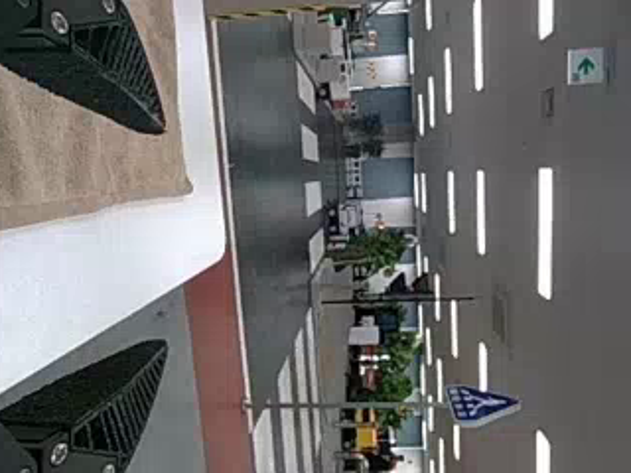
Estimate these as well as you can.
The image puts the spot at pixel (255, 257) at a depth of 12.9 ft.
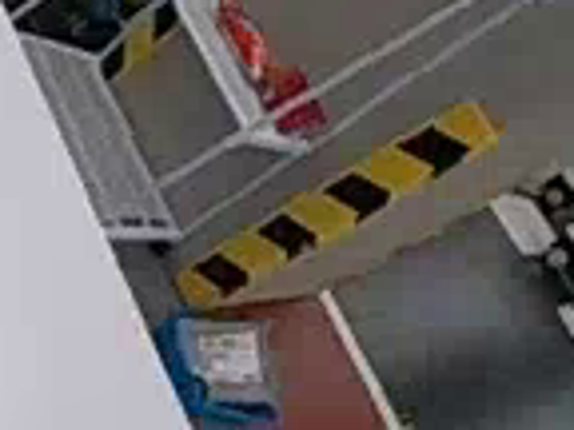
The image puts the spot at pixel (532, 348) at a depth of 16.8 ft.
